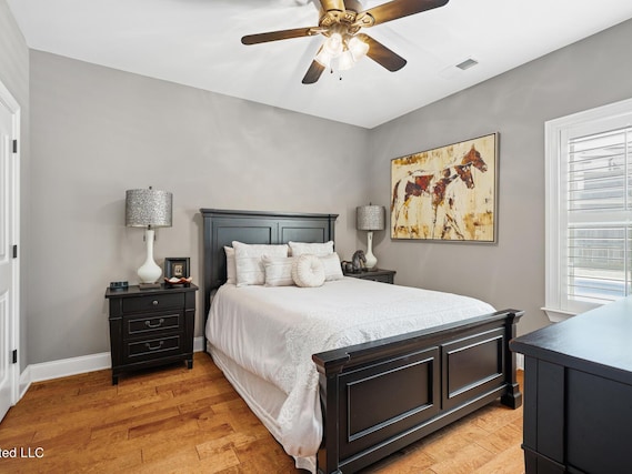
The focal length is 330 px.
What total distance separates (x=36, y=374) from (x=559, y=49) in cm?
513

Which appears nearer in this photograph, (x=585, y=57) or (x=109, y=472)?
(x=109, y=472)

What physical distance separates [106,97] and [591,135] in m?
4.16

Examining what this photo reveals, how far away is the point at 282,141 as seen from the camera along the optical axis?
4.04m

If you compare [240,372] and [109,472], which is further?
[240,372]

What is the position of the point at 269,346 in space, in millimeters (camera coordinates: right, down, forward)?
(-297, 689, 2068)

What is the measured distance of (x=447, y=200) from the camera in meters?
3.77

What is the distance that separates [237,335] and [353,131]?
335 centimetres

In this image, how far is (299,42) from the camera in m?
2.67

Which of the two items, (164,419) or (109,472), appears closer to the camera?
(109,472)

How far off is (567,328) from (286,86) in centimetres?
322

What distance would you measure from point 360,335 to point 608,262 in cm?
220

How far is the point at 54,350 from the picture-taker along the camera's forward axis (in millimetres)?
2763

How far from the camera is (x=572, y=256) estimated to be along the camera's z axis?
2858mm

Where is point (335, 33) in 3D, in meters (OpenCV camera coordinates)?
(0.12, -1.24, 2.03)

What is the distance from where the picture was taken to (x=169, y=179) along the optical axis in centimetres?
330

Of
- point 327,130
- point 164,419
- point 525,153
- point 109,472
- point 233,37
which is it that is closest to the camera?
point 109,472

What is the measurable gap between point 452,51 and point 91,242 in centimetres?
357

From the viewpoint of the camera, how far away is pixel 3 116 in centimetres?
211

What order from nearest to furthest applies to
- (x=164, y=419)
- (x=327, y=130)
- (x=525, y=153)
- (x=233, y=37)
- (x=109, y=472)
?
1. (x=109, y=472)
2. (x=164, y=419)
3. (x=233, y=37)
4. (x=525, y=153)
5. (x=327, y=130)

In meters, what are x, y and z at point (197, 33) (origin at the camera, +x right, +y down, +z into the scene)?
(-0.92, -1.57, 2.53)

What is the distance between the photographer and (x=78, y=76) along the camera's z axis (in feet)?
9.41

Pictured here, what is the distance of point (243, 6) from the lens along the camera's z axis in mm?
2231
